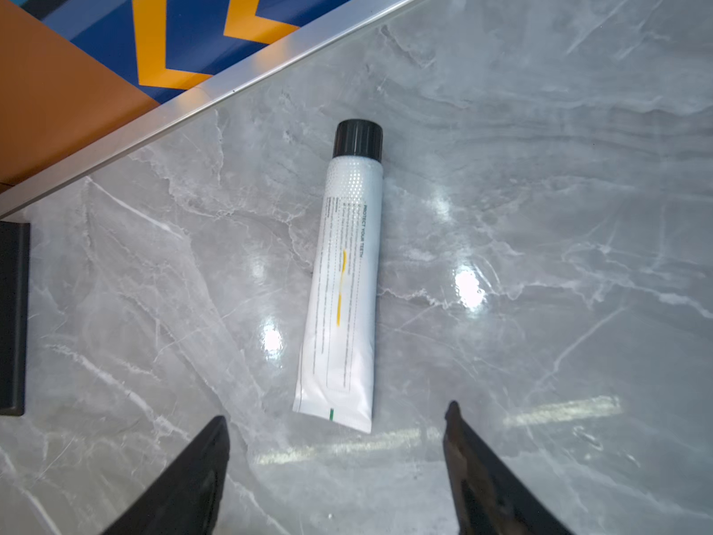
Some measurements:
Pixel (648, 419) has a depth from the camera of 15.4 centimetres.
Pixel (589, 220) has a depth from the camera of 16.4 centimetres.
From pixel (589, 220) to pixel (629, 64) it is 7.9 centimetres.
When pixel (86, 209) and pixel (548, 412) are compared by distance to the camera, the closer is pixel (548, 412).
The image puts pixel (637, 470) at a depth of 15.4 centimetres.
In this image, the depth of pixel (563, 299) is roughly 16.5 centimetres.
